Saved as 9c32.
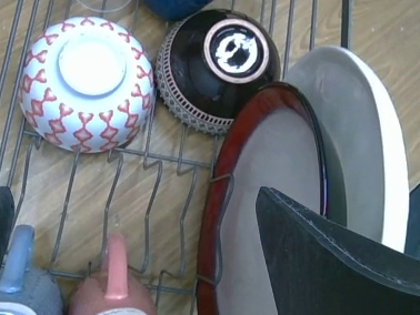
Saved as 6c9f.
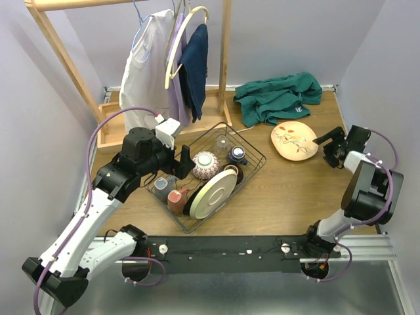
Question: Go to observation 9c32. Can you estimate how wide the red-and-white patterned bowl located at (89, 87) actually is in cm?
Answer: 10.4 cm

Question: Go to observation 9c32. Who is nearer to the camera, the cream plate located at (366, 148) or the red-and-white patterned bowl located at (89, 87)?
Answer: The cream plate

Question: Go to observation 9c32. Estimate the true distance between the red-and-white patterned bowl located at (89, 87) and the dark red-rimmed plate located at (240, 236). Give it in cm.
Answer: 16.3 cm

